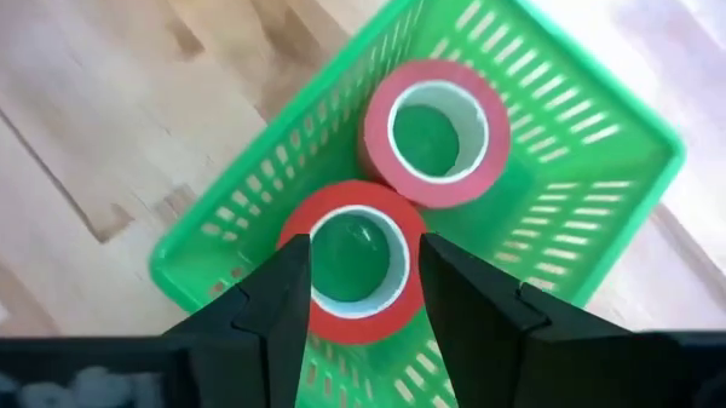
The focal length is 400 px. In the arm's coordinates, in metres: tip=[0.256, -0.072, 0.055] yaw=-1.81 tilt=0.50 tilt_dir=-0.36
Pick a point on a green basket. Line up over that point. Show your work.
Green basket: pixel (552, 224)
Going straight down, the gripper lands at: (351, 252)
Error right in the picture ≈ 0.084 m
Error up in the picture ≈ 0.011 m
Picture right, in the arm's axes = (cos(yaw), sin(yaw)) = (cos(-1.81), sin(-1.81)) = (-0.237, -0.972)
Picture up, in the arm's axes = (-sin(yaw), cos(yaw)) = (0.972, -0.237)
Move = error right × picture right + error up × picture up = 0.084 × (-0.237, -0.972) + 0.011 × (0.972, -0.237) = (-0.009, -0.084) m
Target = tip + move = (0.256, -0.072) + (-0.009, -0.084) = (0.247, -0.156) m
Length of the move = √((-0.009)² + (-0.084)²) = 0.084 m
Lined up to begin with (within 0.02 m)? 0.084 ≥ 0.02, so no
